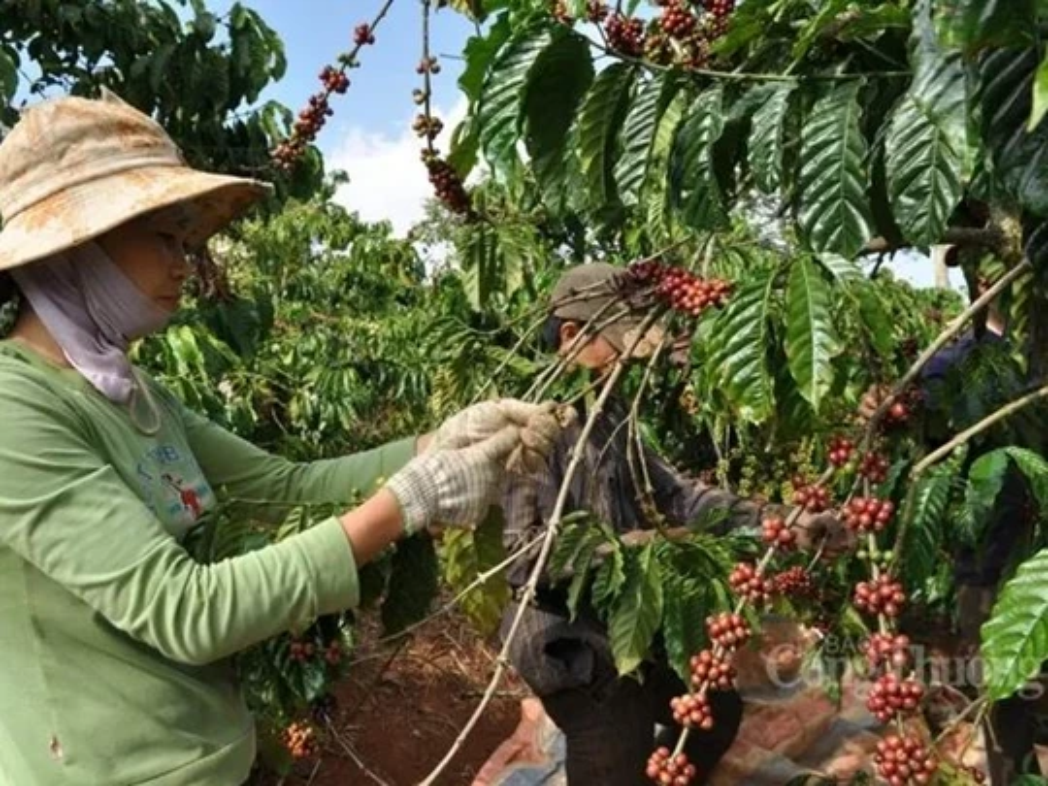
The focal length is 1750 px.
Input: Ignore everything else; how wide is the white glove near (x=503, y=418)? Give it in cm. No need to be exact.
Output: around 10 centimeters
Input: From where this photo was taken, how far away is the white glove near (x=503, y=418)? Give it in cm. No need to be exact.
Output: around 253 centimeters
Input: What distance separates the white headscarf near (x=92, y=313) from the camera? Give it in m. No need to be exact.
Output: around 2.41 meters
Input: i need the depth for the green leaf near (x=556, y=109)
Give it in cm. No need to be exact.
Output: around 239 centimeters
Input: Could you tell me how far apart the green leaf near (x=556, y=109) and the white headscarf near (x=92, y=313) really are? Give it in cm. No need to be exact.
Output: around 70 centimeters
